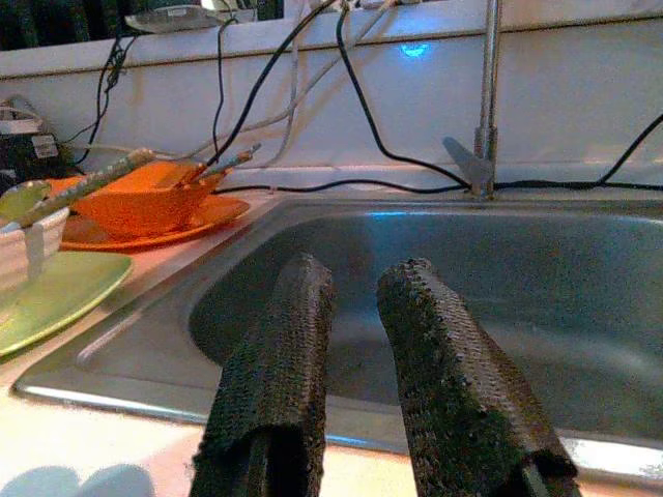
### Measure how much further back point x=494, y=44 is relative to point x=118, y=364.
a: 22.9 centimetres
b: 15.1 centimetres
a

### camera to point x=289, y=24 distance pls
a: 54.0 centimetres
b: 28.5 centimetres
a

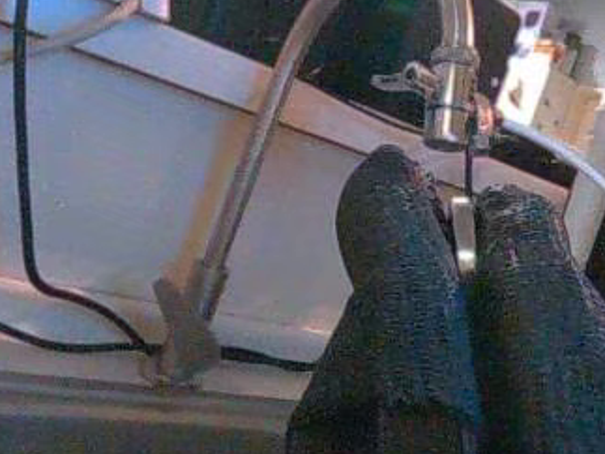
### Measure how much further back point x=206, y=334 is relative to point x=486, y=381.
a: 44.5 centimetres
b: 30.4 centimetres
a

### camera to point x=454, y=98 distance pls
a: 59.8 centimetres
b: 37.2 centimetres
b

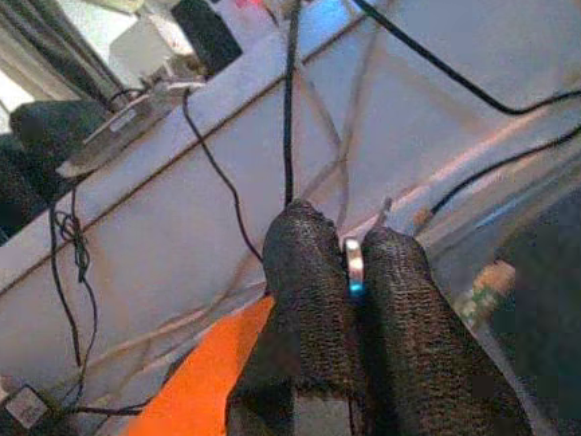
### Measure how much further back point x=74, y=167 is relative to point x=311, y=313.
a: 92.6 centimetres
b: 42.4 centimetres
b

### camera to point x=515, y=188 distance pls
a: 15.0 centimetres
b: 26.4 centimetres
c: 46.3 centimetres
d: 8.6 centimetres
c

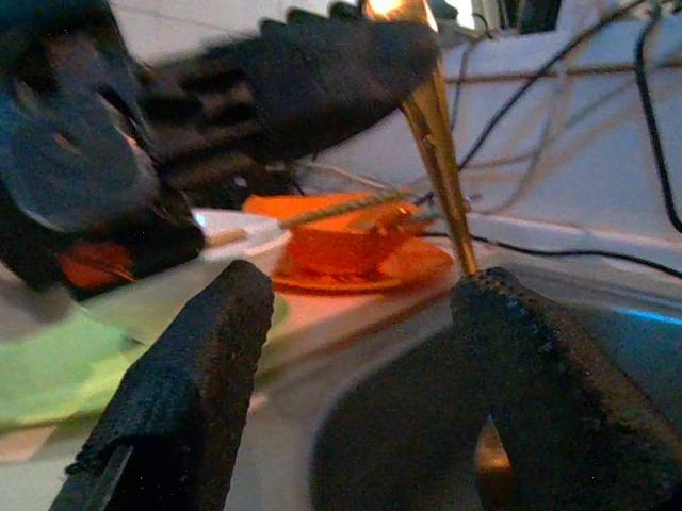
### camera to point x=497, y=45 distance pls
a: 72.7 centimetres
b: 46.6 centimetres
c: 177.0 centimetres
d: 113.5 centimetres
b

